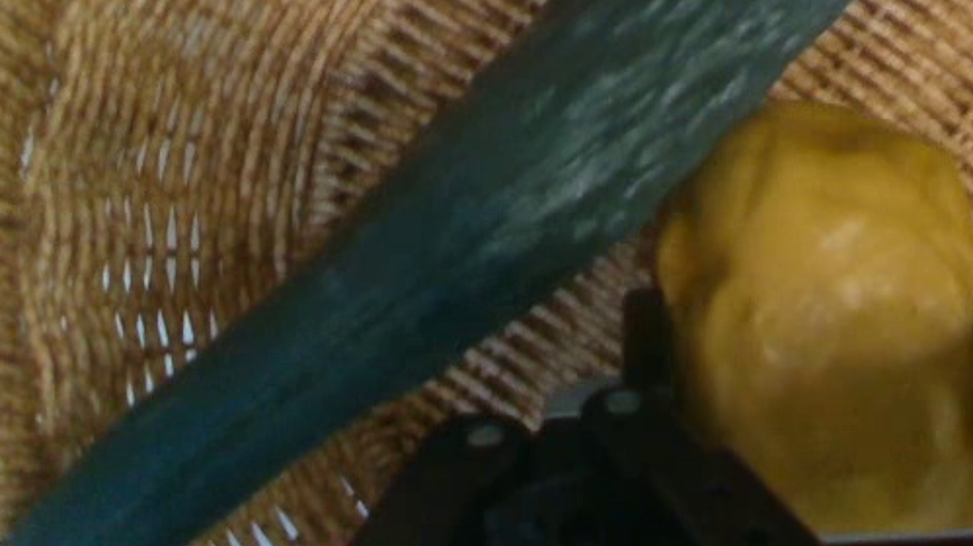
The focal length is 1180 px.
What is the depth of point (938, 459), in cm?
16.2
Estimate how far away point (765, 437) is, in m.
0.162
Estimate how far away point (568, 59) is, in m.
0.178
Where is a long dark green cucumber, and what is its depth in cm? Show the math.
Location: (572, 139)
Edges: (512, 51), (660, 201)
Size in pixels = sqrt((660 - 512)**2 + (201 - 51)**2) = 211 px
Actual size ~ 3.3 cm
Distance = focal length * actual size / size in pixels = 1180 * 3.3 / 211 = 18.5 cm
